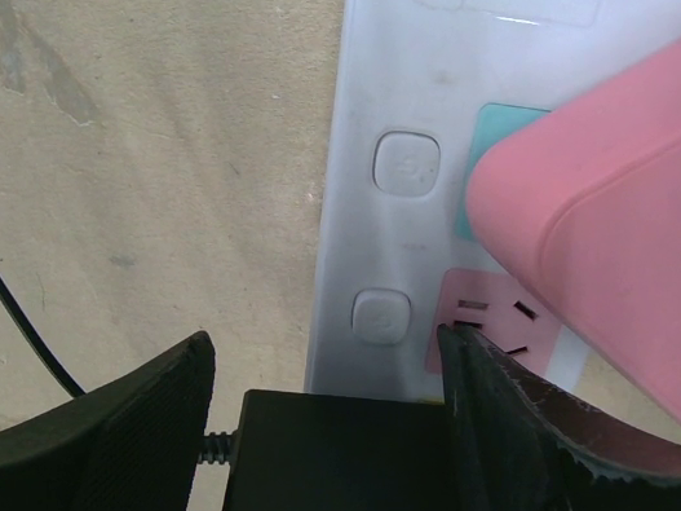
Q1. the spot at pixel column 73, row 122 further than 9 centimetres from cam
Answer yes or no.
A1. Yes

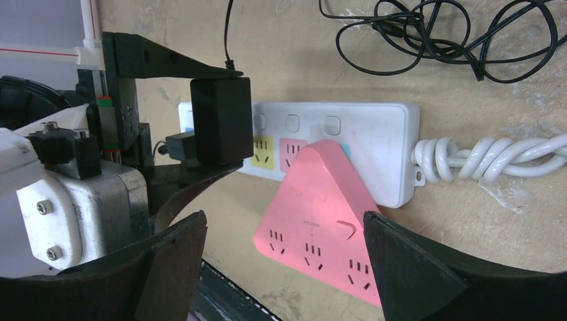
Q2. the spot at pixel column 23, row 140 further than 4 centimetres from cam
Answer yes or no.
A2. Yes

